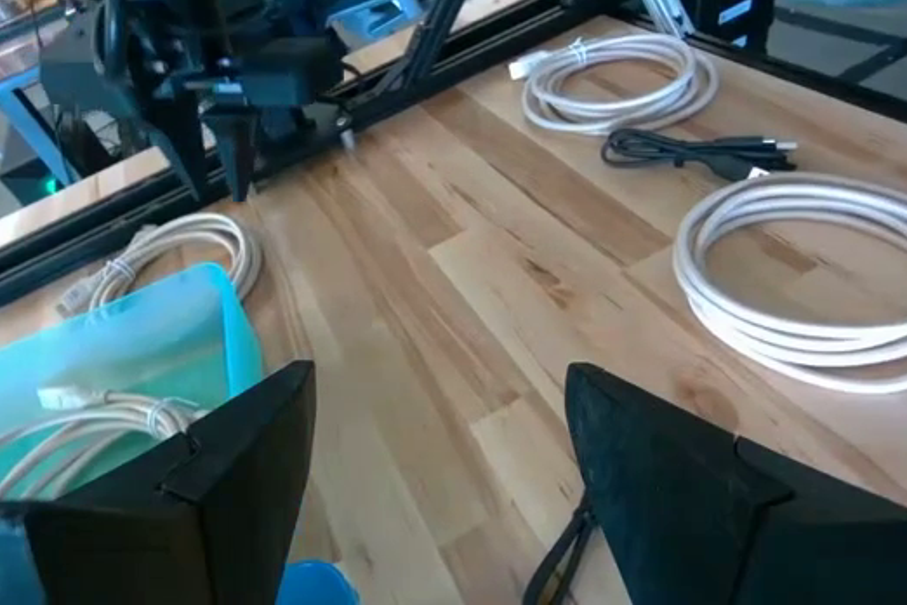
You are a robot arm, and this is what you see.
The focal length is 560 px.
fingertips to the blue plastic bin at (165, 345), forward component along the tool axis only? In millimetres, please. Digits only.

265

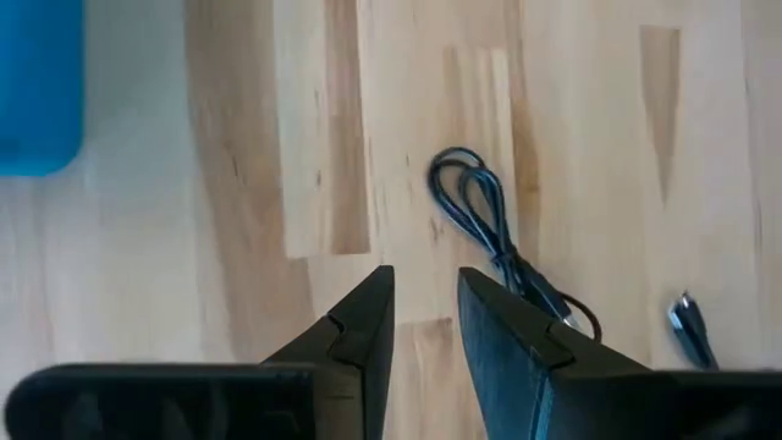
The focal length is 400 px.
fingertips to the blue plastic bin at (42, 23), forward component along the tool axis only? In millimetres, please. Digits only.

80

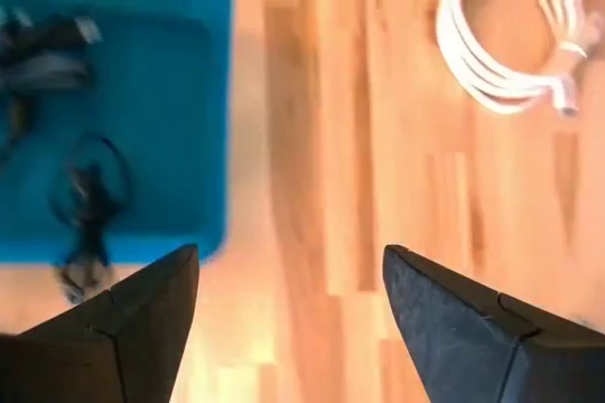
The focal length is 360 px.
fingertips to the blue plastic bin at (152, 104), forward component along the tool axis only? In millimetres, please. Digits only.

182

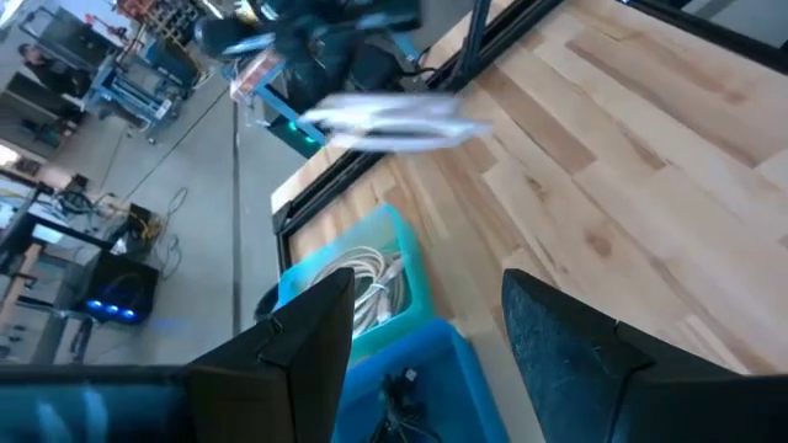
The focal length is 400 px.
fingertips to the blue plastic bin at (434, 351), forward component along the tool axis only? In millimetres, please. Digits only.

338

